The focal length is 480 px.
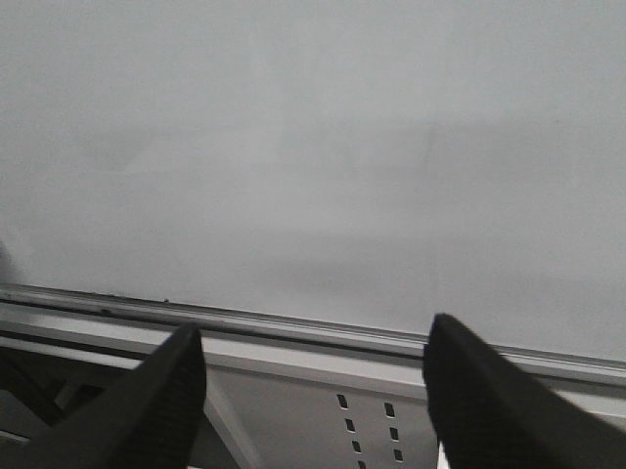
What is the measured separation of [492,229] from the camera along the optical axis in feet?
0.75

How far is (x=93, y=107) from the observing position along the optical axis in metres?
0.25

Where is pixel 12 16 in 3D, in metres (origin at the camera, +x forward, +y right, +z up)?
(0.226, -0.143, 0.098)

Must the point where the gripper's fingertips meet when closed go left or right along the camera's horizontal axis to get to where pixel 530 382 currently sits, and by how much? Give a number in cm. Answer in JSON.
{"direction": "right", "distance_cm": 3.6}

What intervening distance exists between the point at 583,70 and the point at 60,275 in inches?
14.54

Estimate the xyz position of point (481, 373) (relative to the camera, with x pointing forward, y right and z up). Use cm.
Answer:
(8.5, 2.9, -2.6)

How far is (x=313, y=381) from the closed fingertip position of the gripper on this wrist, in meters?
0.29

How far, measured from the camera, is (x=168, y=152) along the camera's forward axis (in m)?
0.26

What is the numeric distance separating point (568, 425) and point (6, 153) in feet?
1.07

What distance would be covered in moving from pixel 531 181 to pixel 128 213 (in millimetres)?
230

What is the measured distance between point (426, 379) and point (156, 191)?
8.32 inches

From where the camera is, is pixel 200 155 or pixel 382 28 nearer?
pixel 382 28

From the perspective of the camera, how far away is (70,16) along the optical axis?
21.8 centimetres

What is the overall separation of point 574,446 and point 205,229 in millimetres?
249

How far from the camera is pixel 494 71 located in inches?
7.15

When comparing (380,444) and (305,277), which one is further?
(380,444)

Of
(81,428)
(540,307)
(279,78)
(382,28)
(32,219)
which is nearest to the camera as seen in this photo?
(81,428)

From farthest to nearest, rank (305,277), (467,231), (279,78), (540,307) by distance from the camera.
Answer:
(305,277) > (540,307) > (467,231) > (279,78)

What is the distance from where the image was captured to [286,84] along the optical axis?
0.21 meters

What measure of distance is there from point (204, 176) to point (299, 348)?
0.546 feet

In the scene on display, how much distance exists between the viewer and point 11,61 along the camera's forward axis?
9.63 inches

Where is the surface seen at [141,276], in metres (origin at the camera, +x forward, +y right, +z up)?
(0.344, -0.126, -0.037)

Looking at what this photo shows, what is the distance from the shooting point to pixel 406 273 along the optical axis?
266mm

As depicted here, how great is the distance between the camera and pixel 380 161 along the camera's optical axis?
0.22 m

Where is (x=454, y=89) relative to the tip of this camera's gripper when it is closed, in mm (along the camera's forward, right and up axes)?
(73, 54, 85)

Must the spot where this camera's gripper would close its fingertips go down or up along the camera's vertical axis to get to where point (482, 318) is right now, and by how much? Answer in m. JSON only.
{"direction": "down", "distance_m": 0.022}

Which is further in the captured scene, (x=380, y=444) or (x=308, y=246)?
(x=380, y=444)
